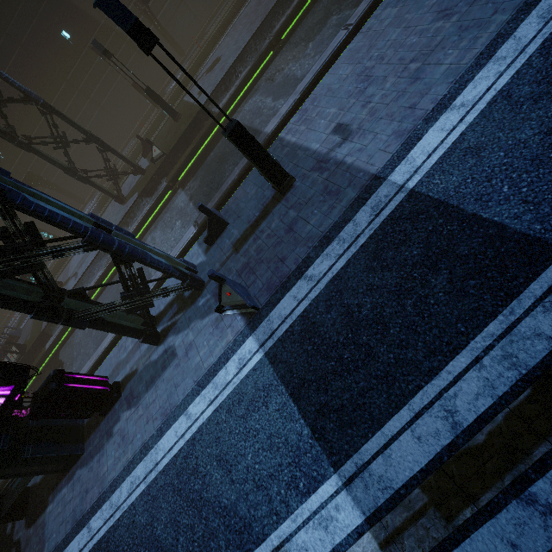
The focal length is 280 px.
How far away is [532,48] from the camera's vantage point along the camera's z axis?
554 centimetres

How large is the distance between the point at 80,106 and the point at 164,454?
3087cm

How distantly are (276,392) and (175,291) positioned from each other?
487cm

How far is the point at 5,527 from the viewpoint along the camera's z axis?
11.7m

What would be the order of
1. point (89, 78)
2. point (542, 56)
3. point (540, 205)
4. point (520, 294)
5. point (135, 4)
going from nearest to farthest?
point (520, 294) < point (540, 205) < point (542, 56) < point (135, 4) < point (89, 78)

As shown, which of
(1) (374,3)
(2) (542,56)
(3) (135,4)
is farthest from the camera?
(3) (135,4)

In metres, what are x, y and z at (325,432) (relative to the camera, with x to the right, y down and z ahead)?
(0.93, 2.92, 5.16)

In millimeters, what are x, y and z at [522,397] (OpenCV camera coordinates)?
(3339, 1643, 3742)

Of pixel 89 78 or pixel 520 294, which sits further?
pixel 89 78

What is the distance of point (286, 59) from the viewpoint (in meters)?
14.9

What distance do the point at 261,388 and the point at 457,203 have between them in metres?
5.64

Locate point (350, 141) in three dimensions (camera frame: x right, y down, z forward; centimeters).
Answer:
(209, -376, 775)

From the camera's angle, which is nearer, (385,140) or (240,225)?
(385,140)

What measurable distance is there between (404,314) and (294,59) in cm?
1515

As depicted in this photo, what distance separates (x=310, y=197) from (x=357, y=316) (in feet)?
12.6

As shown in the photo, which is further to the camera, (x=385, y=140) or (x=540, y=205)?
(x=385, y=140)

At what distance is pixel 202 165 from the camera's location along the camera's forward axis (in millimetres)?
16406

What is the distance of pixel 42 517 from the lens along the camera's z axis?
10.2 metres

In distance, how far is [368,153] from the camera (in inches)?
282

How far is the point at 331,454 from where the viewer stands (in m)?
4.95

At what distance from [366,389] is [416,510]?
1.71 m

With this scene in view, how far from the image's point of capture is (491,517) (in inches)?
139

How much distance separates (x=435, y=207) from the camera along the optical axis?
18.1ft
